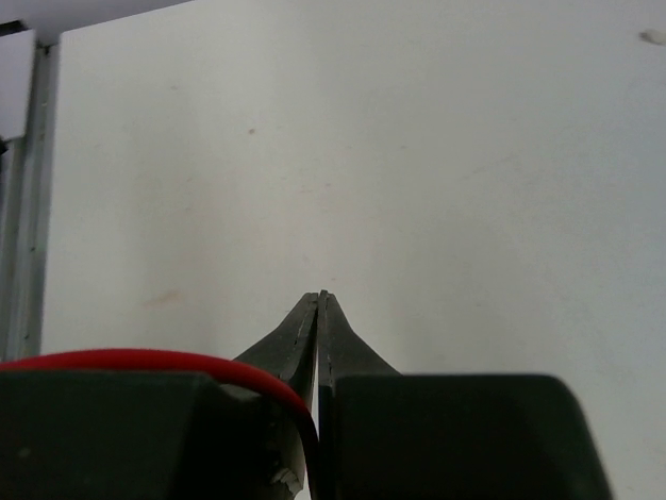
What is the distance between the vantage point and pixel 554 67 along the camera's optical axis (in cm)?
43.4

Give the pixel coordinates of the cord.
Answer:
[155, 364]

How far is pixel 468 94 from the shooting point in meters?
0.427

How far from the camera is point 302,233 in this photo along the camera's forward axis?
367mm

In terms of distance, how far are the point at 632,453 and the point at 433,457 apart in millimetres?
327

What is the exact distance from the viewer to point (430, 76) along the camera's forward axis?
0.443 metres

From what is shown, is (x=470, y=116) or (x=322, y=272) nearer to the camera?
(x=322, y=272)

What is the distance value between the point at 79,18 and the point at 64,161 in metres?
0.254

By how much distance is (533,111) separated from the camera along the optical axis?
409mm

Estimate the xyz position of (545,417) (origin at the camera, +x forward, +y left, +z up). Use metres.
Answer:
(0.031, -0.016, -0.013)

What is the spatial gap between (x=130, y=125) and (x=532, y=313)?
434 millimetres

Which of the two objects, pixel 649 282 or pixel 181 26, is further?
pixel 181 26

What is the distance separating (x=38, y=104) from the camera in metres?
0.484

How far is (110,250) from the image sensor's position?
0.377m

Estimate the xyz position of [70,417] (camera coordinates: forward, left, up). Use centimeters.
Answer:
(3.1, 2.0, -1.3)

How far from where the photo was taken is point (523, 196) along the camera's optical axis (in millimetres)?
365

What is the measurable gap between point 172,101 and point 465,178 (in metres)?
0.322

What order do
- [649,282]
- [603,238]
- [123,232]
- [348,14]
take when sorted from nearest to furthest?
[649,282] < [603,238] < [123,232] < [348,14]
